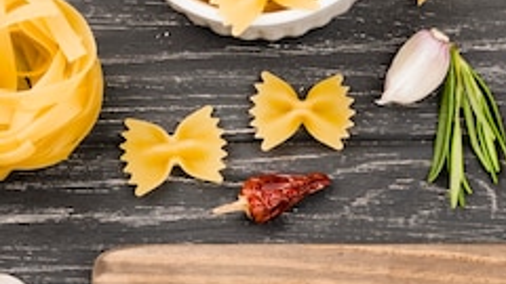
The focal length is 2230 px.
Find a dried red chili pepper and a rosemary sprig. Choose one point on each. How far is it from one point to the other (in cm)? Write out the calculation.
Dried red chili pepper: at (275, 194), depth ~ 73.3 cm
Rosemary sprig: at (469, 127), depth ~ 74.2 cm
Offset across the image ~ 6.8 cm
Depth offset = 74.2 - 73.3 = 0.9 cm
Straight-line distance = sqrt(offset across the image**2 + depth offset**2) = sqrt(6.8**2 + 0.9**2) = 6.9 cm
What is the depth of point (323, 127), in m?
0.738
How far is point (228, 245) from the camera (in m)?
0.734
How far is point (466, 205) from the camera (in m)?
0.745
